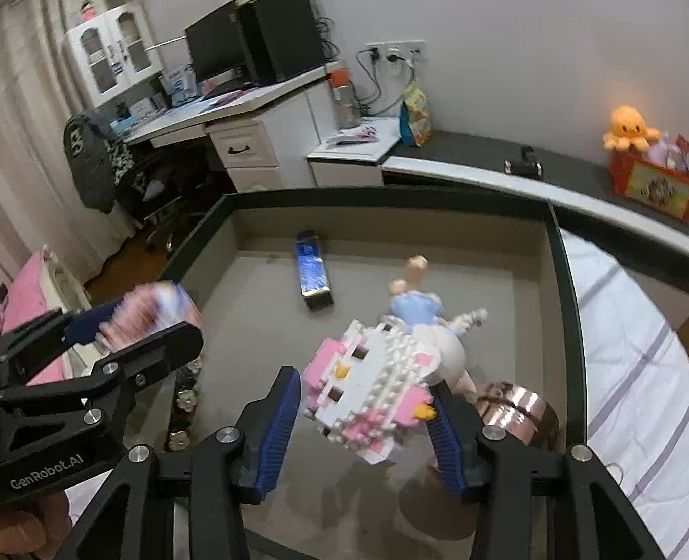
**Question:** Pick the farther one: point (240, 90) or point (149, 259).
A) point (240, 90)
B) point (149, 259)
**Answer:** B

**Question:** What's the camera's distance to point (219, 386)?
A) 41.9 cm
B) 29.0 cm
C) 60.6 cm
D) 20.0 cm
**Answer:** D

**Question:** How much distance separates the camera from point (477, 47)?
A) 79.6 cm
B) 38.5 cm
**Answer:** A

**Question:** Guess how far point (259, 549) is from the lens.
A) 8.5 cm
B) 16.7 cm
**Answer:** A

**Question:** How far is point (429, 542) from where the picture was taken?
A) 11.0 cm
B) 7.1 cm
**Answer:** A

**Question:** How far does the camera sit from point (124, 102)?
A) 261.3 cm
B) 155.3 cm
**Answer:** B

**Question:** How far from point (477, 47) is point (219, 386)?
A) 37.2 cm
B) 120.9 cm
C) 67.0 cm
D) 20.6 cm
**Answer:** B

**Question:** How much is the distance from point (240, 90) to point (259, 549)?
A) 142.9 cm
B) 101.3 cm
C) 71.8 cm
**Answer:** A

